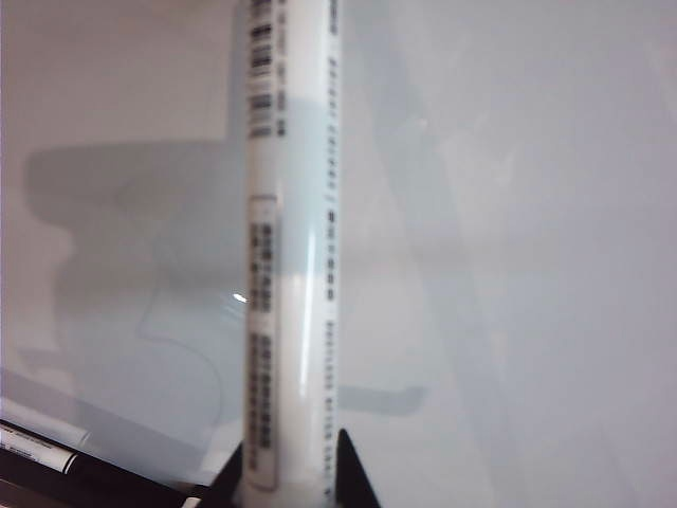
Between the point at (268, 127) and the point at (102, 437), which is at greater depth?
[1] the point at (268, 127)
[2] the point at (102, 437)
[2] the point at (102, 437)
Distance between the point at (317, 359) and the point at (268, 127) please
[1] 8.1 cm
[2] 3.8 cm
[2] 3.8 cm
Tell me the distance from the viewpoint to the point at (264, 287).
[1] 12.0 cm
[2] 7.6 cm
[2] 7.6 cm
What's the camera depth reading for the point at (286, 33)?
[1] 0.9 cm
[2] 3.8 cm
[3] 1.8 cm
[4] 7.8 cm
[4] 7.8 cm
